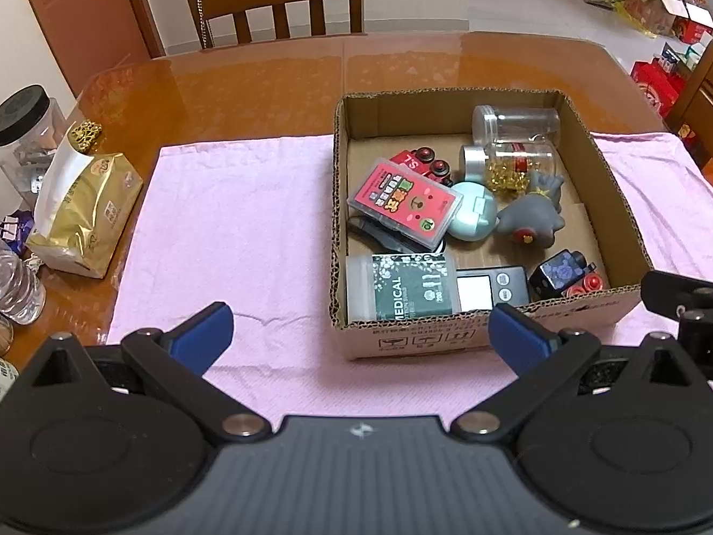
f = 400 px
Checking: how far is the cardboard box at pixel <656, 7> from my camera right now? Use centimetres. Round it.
I'd say 207 cm.

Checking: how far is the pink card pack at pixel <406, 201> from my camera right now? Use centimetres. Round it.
I'd say 34 cm.

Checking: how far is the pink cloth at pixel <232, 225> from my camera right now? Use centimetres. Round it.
I'd say 39 cm.

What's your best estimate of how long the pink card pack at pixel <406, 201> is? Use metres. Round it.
It comes to about 0.08 m.

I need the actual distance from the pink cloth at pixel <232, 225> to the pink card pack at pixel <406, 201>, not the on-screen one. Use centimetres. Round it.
I'd say 18 cm.

